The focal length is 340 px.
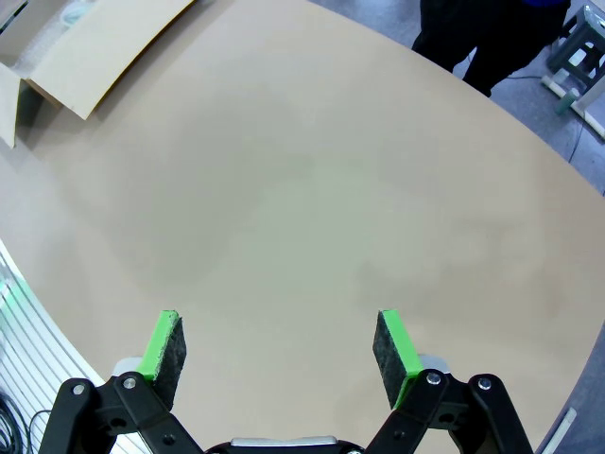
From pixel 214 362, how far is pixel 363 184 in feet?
0.850

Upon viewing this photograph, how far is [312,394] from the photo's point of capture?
33.6 cm

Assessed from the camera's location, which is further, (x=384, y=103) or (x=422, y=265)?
(x=384, y=103)

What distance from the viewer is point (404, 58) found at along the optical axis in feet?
1.363

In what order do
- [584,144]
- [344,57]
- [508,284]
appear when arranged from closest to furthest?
[508,284] < [344,57] < [584,144]

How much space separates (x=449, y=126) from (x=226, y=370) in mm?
394

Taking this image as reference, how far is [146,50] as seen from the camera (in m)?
0.448

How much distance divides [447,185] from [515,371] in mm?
238

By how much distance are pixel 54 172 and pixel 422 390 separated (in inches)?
21.38

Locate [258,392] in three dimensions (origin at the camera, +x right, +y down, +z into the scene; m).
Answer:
(-0.048, 0.172, 0.340)

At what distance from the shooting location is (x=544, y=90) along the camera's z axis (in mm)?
1371

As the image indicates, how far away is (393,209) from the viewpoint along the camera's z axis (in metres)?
0.373

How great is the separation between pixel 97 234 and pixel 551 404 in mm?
623

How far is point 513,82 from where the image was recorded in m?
1.385

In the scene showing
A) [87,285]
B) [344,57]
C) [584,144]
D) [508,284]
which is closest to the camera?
[508,284]

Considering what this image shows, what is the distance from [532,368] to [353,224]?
28.5 cm

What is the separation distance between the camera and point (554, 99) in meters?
1.358

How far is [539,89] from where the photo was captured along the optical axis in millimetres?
1374

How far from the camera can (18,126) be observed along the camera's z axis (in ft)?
1.459

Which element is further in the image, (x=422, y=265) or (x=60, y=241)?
(x=60, y=241)

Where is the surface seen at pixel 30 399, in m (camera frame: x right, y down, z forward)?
(-0.557, 0.340, 0.474)

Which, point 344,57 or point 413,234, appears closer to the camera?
point 413,234

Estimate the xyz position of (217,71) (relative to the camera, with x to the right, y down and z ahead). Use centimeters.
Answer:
(-11.6, -22.0, 41.9)
